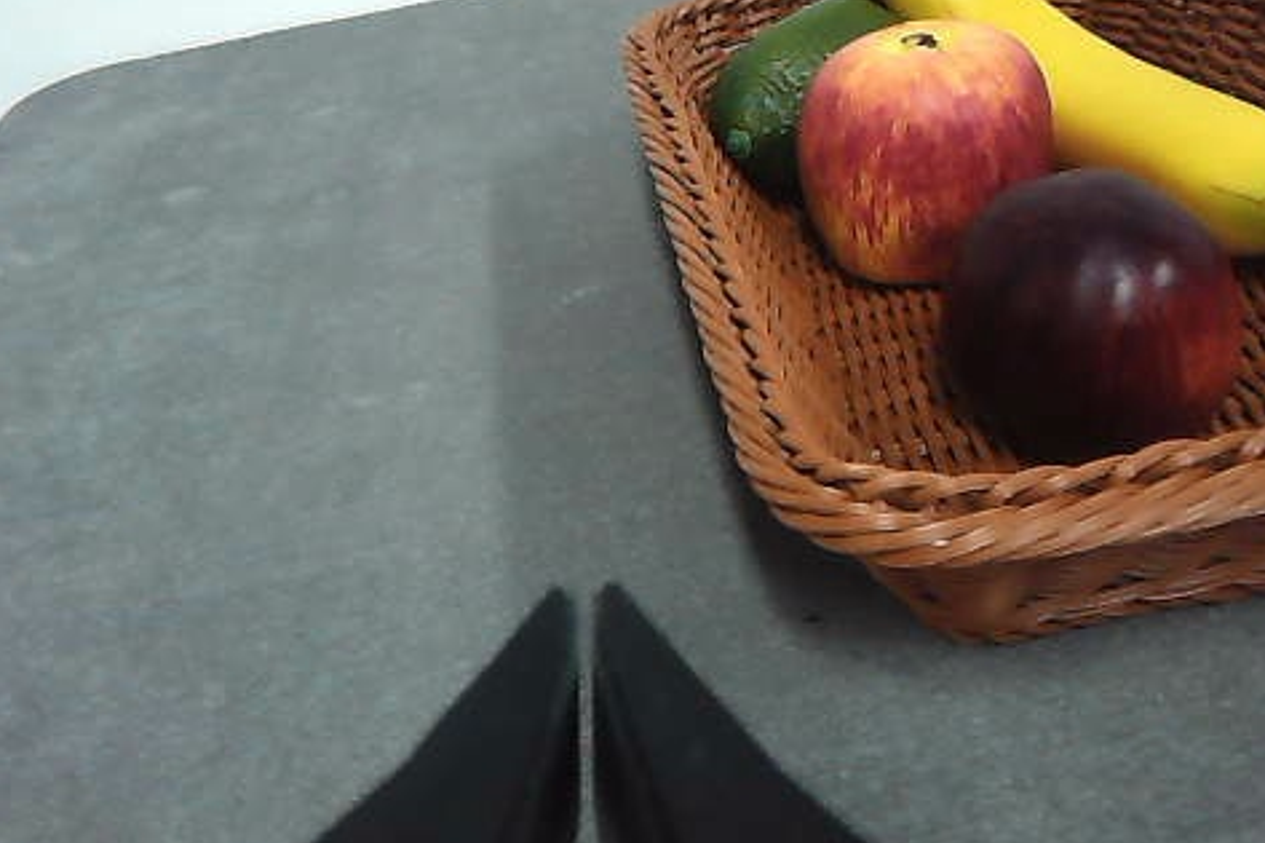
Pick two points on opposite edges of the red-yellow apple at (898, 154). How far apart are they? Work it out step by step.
Real size ~ 7.3 cm
Opposite edges: (819, 234), (1016, 37)
Size in the image = sqrt((1016 - 819)**2 + (234 - 37)**2) = 279 px
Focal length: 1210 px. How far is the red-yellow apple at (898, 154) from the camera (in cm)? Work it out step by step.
Depth = focal length * real size / size in the image = 1210 * 7.3 / 279 = 31.7 cm
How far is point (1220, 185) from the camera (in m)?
0.310
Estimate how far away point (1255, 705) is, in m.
0.233
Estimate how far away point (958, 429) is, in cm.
29.8
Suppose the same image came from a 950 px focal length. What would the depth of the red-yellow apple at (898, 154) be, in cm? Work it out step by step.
Depth = focal length * real size / size in the image = 950 * 7.3 / 279 = 24.9 cm
